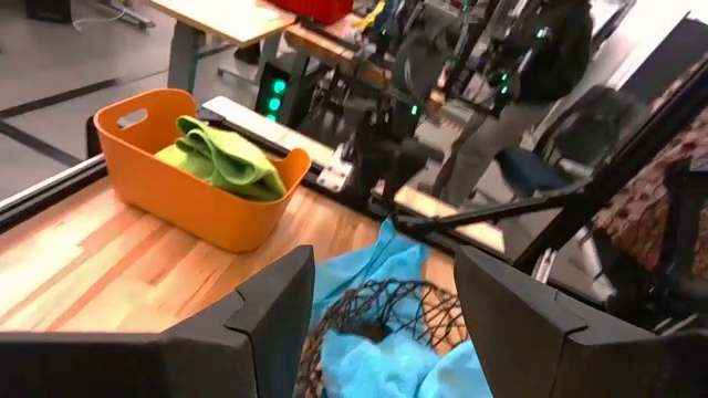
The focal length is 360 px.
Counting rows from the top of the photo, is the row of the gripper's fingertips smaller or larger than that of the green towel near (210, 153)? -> larger
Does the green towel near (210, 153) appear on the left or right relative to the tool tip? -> left
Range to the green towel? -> 17.9 inches
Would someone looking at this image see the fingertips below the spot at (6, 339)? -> no
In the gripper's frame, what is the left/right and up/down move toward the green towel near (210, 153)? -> left 7.7 inches, down 1.6 inches
